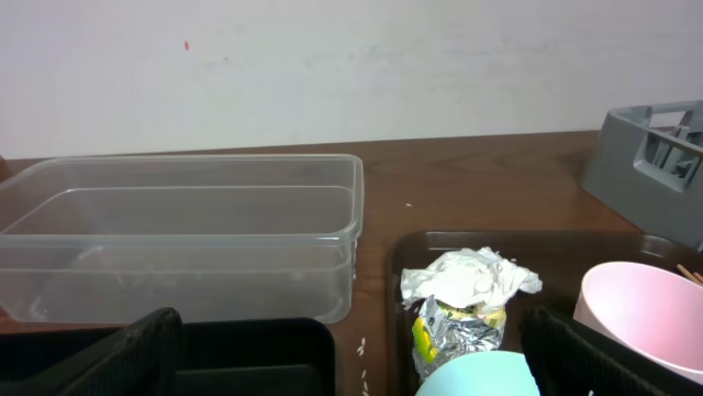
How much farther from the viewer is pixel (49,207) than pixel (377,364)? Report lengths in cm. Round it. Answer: 9
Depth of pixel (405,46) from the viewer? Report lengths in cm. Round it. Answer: 54
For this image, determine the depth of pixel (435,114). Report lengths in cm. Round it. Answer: 60
